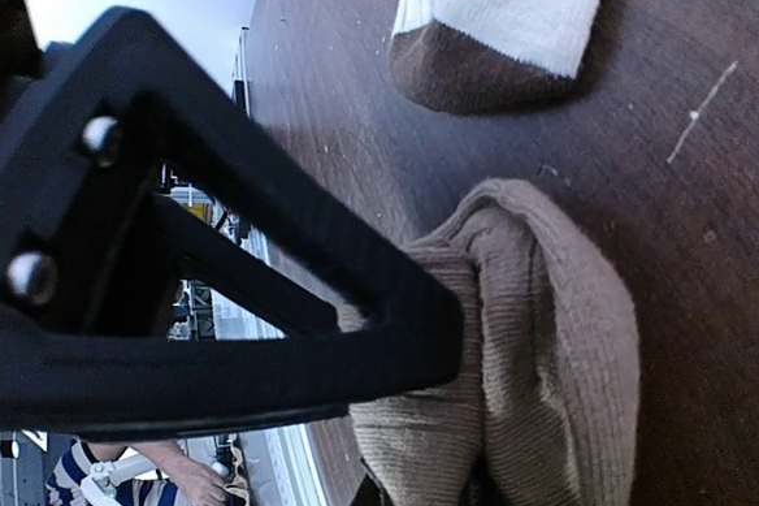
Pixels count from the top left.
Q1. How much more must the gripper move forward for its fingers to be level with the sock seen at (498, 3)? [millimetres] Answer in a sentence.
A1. The forward offset of the sock seen at (498, 3) from the gripper's fingertips along the approach axis is 28 millimetres.

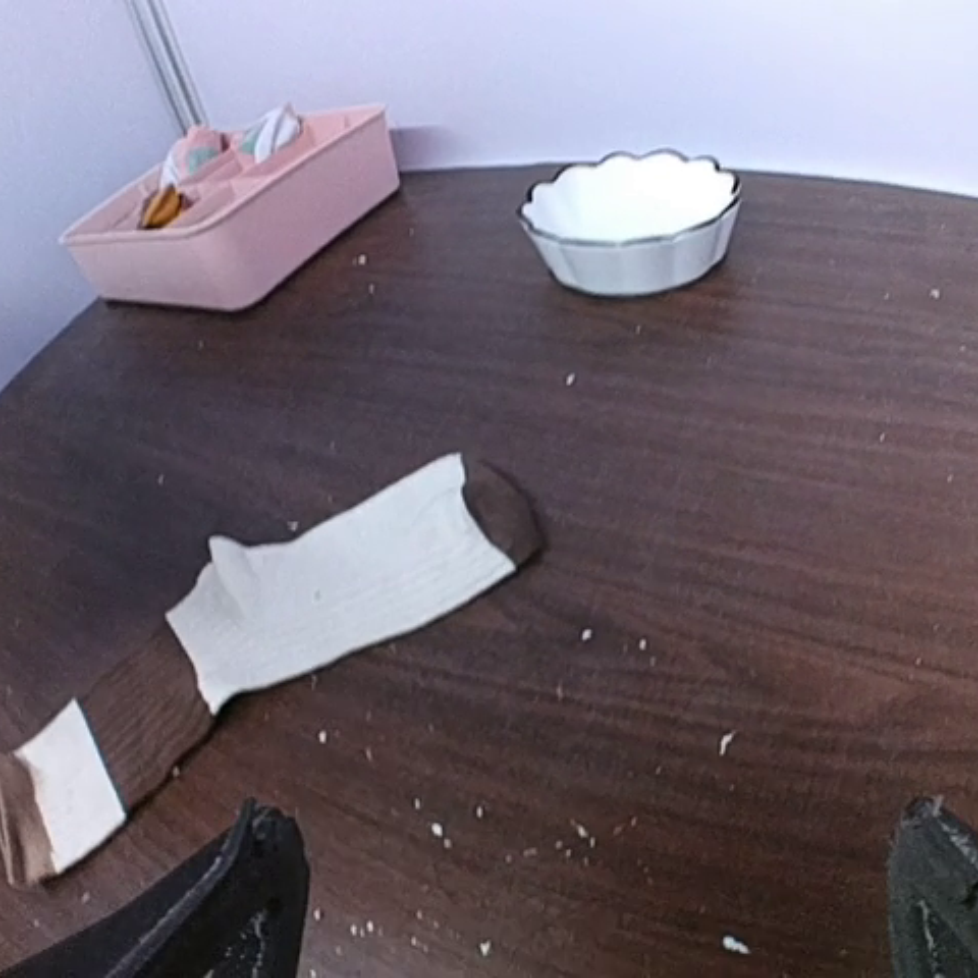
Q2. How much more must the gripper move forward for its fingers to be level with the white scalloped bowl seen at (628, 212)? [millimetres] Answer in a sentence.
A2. The forward offset of the white scalloped bowl seen at (628, 212) from the gripper's fingertips along the approach axis is 433 millimetres.

